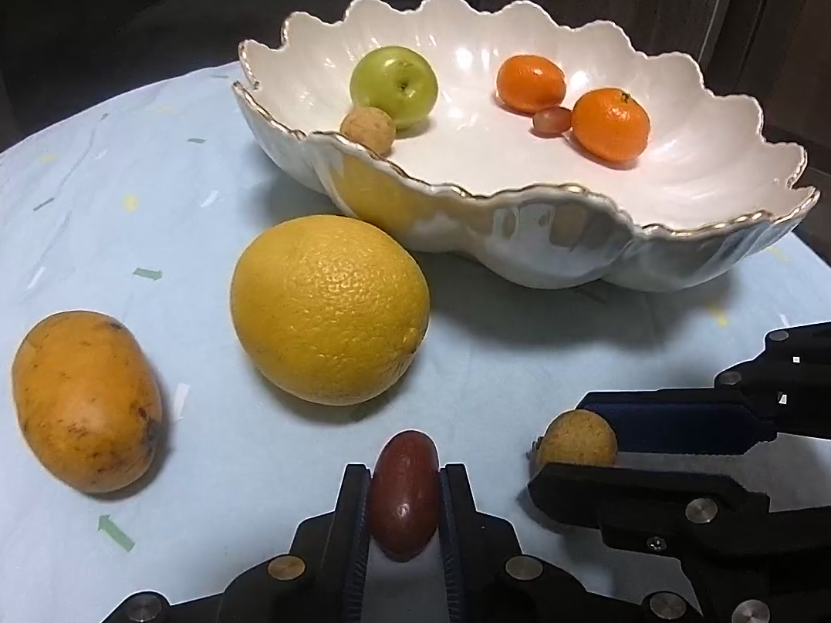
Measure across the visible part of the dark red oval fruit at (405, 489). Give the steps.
True span ~ 3.5 cm
Edge pixels: (405, 430), (405, 562)
Span in the image = 562 - 430 = 132 px
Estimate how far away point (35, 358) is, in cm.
11.3
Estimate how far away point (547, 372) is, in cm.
15.9
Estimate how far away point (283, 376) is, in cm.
12.4
